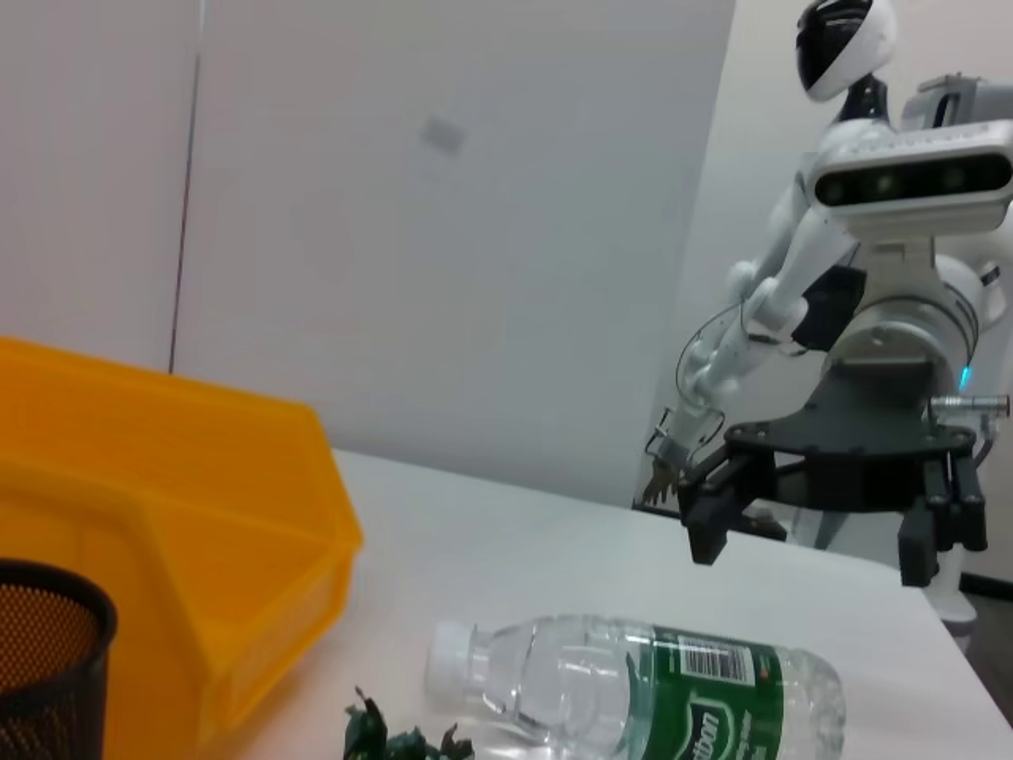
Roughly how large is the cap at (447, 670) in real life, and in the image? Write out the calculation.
True size ≈ 3.9 cm
Endpoints: (442, 705), (454, 623)
Apparent size = √((454 − 442)² + (705 − 623)²) = 83 px
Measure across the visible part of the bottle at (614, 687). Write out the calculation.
True size ≈ 18.0 cm
Endpoints: (426, 687), (841, 687)
Apparent size = 841 − 426 = 415 px
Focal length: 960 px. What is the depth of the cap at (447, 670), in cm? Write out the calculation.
Depth = focal length × true size / apparent size = 960 × 3.9 / 83 = 45.1 cm
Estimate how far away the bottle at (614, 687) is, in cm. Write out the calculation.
Depth = focal length × true size / apparent size = 960 × 18.0 / 415 = 41.6 cm
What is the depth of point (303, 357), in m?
0.806
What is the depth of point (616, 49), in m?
0.740
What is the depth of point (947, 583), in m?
1.909
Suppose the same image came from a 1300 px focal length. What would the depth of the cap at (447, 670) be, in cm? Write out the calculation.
Depth = focal length × true size / apparent size = 1300 × 3.9 / 83 = 61.1 cm
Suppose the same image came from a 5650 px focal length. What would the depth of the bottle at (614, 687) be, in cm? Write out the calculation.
Depth = focal length × true size / apparent size = 5650 × 18.0 / 415 = 245.1 cm
